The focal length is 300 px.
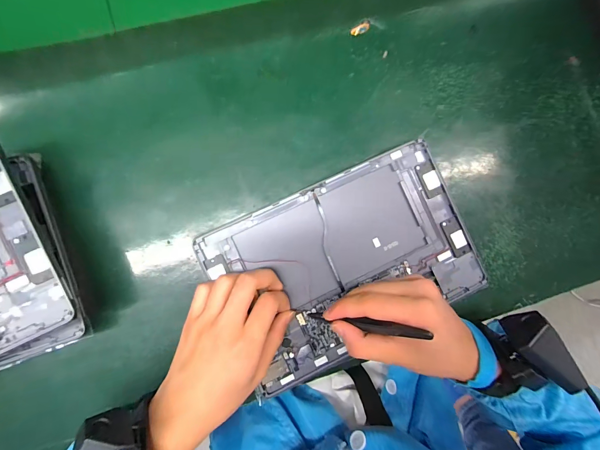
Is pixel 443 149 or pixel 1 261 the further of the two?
pixel 443 149

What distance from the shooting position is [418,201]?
31.6 centimetres

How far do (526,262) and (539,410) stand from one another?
0.150 meters

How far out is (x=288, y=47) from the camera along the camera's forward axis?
31.7 centimetres

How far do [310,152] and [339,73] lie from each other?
91mm

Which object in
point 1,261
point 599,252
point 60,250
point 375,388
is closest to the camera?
point 1,261

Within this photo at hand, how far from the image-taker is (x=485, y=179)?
0.339 meters

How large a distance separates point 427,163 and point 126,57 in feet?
1.058

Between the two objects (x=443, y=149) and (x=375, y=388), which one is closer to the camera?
(x=443, y=149)

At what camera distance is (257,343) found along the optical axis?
242mm

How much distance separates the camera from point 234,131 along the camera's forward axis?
316 mm

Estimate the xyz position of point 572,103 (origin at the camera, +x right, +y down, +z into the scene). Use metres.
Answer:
(0.317, -0.141, 0.354)

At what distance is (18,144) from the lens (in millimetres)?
281

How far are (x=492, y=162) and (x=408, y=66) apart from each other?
140 millimetres

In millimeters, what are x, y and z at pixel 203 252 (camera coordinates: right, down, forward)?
(-91, 26, 289)

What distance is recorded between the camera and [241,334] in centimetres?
23.9

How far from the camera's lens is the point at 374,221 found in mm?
312

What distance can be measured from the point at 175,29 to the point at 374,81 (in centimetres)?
21.0

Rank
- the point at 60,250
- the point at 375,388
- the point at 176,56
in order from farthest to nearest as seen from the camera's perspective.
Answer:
the point at 375,388, the point at 176,56, the point at 60,250

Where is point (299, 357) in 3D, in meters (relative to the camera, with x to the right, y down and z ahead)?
(-0.001, 0.129, 0.296)

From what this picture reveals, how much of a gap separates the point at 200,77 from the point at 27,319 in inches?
10.28

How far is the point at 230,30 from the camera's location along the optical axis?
308 mm

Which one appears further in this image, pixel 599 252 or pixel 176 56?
pixel 599 252
